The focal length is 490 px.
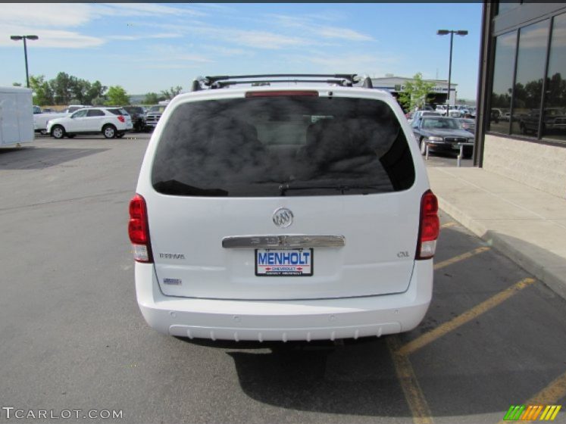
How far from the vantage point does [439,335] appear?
160 inches

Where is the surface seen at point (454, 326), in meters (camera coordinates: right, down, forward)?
(1.49, 1.00, 4.24)

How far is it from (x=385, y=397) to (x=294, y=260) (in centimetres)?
111

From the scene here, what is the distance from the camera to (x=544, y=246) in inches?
242

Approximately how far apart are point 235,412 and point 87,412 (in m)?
0.93

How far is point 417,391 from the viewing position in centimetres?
326

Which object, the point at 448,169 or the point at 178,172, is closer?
the point at 178,172

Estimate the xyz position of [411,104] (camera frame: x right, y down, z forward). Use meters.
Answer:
(13.83, -11.60, 52.53)

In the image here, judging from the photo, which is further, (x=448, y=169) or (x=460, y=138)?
(x=460, y=138)

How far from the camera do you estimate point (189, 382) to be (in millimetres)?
3385

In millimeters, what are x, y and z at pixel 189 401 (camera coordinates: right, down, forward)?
(-611, 1233, 3159)

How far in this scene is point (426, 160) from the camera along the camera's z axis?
17661mm

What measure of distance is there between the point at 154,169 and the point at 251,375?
1.60m

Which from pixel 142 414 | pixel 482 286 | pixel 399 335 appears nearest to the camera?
pixel 142 414

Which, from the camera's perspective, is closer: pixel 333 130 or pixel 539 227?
pixel 333 130

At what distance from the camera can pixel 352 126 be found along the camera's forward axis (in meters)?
3.10

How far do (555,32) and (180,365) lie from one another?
32.0 ft

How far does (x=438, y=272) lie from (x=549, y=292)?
113cm

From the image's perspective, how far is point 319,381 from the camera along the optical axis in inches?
134

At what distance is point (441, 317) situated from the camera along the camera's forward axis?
4408 millimetres

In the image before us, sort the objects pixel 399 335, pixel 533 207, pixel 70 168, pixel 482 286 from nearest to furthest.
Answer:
pixel 399 335
pixel 482 286
pixel 533 207
pixel 70 168

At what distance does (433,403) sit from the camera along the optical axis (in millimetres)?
3122

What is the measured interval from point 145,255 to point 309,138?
1.29m
